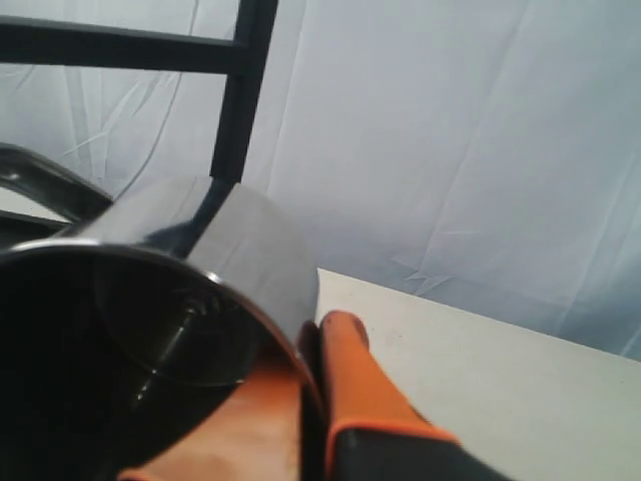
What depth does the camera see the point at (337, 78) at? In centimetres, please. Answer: 62.9 centimetres
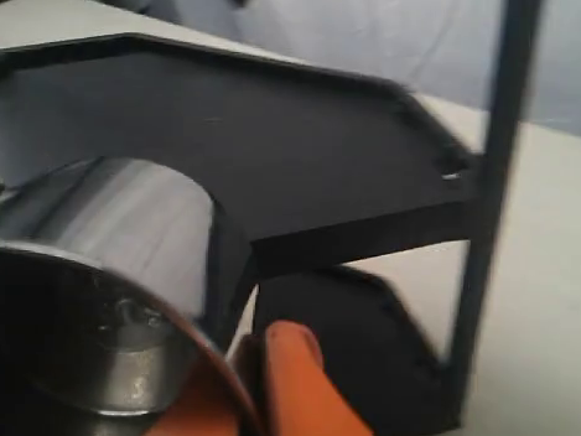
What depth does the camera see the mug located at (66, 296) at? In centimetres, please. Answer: 14.7 centimetres
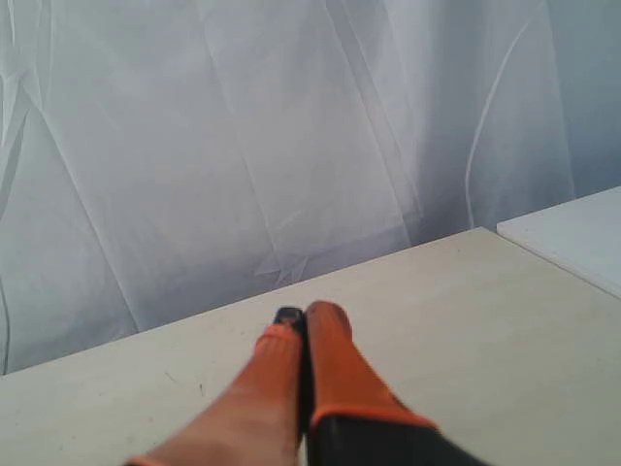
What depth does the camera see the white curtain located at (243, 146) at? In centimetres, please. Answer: 72.7 centimetres
